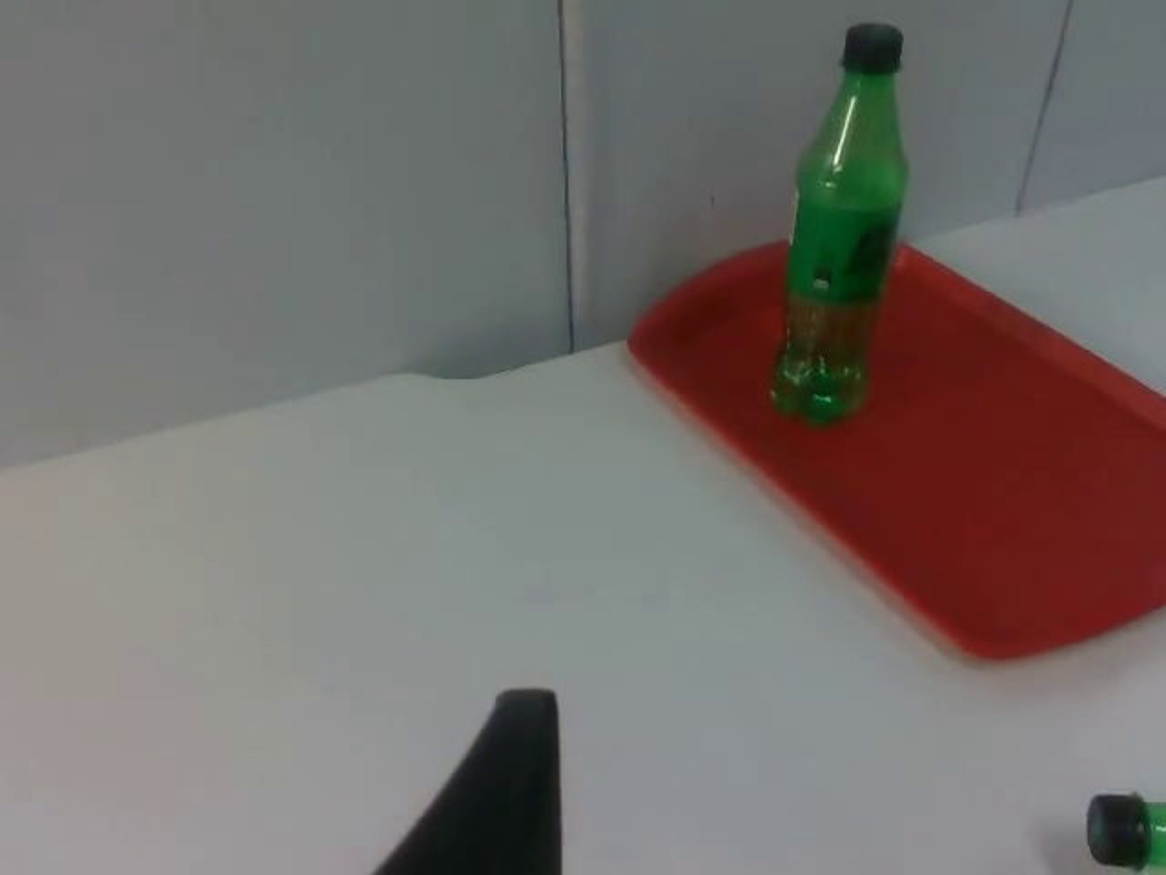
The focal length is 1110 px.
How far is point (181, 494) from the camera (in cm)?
67.9
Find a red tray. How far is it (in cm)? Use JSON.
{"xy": [993, 482], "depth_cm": 67.4}
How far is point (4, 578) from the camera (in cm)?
62.7
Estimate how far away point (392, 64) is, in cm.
63.5
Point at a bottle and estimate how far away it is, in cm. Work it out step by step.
Pixel: (851, 172)
Opposite edges: (797, 213), (897, 233)
Apparent size = sqrt((897 - 797)^2 + (233 - 213)^2) = 102 px
Physical size: about 5.7 cm
Distance from the camera = focal length * physical size / apparent size = 1110 * 5.7 / 102 = 62.0 cm
